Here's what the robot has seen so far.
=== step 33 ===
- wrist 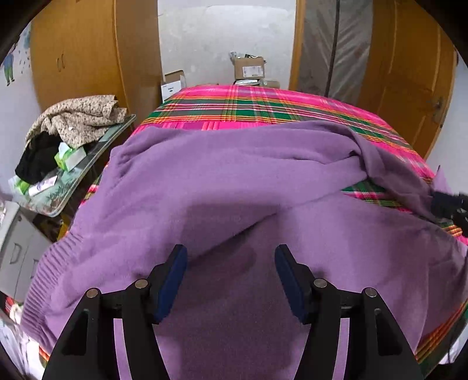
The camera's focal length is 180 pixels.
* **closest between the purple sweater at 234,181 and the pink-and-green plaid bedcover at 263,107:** the purple sweater
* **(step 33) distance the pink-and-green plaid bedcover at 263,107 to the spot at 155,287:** 0.40 m
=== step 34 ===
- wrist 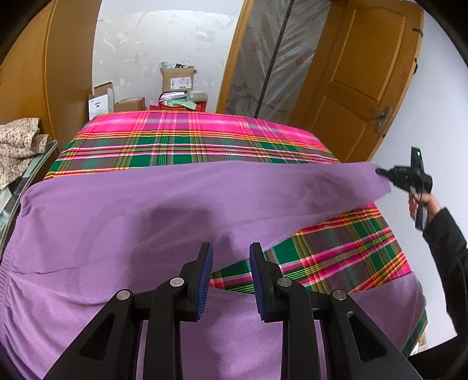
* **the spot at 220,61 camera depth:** 0.95 m
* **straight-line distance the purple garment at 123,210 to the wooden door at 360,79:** 1.42 m
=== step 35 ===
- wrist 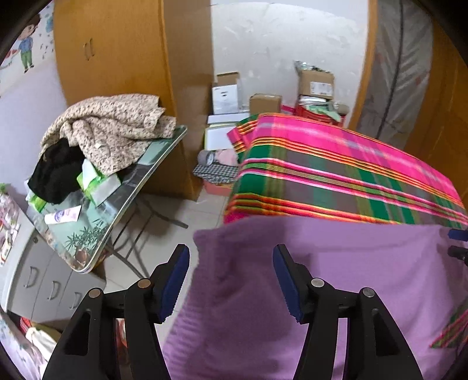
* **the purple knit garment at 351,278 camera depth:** 0.14 m
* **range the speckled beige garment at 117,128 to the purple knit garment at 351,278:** 0.63 m
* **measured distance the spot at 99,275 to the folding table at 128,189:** 0.78 m
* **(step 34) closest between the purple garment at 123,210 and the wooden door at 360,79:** the purple garment
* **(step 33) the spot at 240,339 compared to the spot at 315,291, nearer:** the spot at 315,291
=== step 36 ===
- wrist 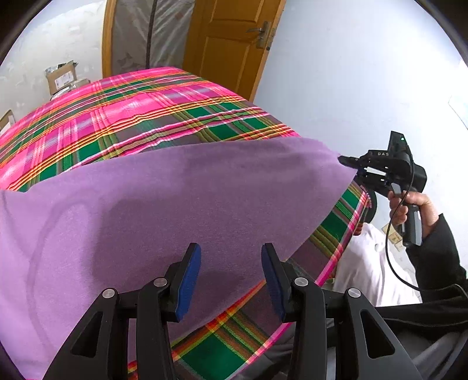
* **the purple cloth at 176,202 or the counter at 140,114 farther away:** the counter
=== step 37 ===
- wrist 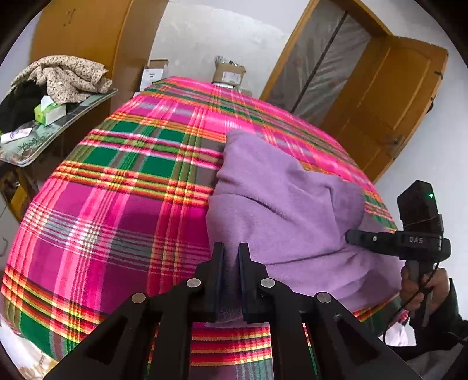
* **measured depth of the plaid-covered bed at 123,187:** 0.16 m
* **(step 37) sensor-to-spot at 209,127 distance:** 0.30 m
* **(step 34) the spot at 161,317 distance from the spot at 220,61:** 1.34 m
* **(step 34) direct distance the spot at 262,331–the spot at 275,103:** 1.83 m
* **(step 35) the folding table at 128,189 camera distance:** 0.42 m
